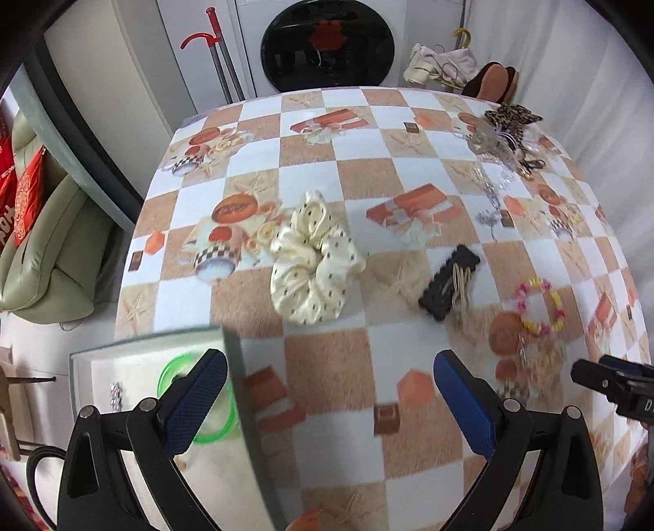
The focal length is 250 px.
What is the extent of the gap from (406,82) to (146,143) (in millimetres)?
912

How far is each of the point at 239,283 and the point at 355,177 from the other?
163mm

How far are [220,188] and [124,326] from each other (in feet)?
0.628

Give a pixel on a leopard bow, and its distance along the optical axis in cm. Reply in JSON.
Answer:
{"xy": [512, 116], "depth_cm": 28.0}

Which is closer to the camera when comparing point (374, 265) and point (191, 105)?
point (374, 265)

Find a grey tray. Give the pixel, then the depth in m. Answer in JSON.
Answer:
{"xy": [235, 367], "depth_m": 0.169}

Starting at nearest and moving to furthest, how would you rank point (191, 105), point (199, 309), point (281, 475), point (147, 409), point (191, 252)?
point (147, 409)
point (281, 475)
point (199, 309)
point (191, 252)
point (191, 105)

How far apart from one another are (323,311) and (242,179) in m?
0.187

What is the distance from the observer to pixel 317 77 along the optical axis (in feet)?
2.358

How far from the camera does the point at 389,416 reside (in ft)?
0.550

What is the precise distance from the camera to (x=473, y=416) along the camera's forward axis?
0.067 m

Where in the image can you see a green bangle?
(171, 369)

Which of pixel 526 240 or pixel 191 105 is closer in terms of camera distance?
pixel 526 240

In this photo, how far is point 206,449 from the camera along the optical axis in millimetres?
152

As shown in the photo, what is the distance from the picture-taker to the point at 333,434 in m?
0.164

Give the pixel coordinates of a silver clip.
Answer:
[115,395]

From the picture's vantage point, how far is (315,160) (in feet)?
0.887

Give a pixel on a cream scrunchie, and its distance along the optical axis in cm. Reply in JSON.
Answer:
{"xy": [312, 266], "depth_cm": 19.6}

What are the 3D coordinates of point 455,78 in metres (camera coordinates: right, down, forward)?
(0.417, -0.667, 0.560)

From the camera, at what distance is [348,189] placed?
252 mm

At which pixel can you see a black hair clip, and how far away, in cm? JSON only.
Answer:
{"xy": [449, 281], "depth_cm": 20.0}

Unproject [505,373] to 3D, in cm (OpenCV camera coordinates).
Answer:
(15.5, 8.3, 17.2)

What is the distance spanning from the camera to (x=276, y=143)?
286 mm
